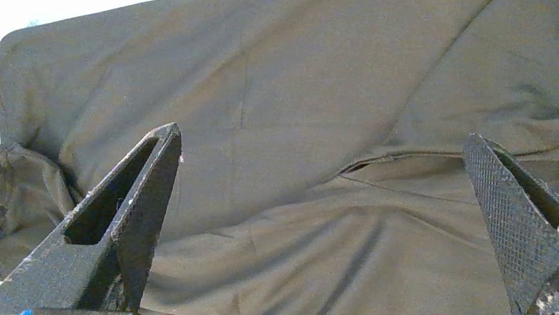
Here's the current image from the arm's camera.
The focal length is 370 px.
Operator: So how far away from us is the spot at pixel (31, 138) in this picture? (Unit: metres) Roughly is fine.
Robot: 0.43 metres
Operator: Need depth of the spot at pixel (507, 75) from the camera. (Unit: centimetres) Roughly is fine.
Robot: 20 centimetres
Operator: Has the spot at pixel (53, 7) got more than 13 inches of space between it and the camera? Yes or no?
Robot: yes
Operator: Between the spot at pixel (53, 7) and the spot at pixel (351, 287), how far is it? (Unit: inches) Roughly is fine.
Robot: 18 inches
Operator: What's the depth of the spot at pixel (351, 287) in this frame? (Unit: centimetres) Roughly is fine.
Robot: 24 centimetres
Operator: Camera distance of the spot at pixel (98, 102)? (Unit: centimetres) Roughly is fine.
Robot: 38 centimetres
